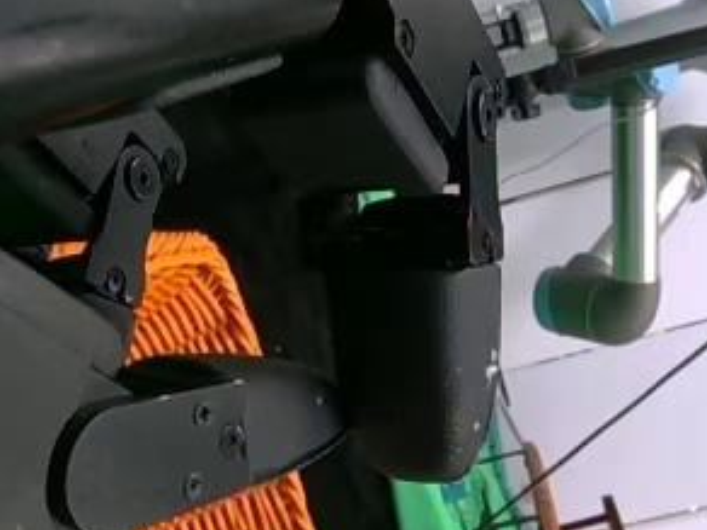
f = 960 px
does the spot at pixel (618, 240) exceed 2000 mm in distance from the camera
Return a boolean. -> False
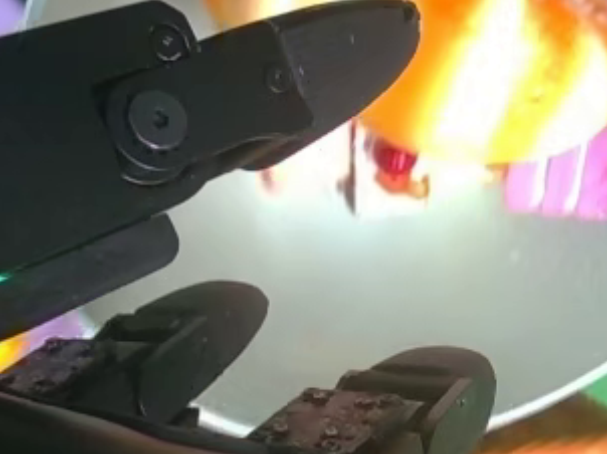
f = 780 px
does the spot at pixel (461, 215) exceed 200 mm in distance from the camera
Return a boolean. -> True
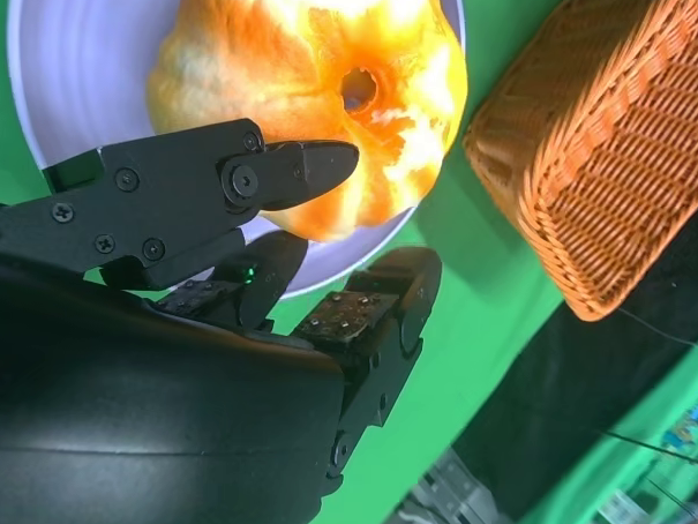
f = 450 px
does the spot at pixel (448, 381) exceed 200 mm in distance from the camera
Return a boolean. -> True
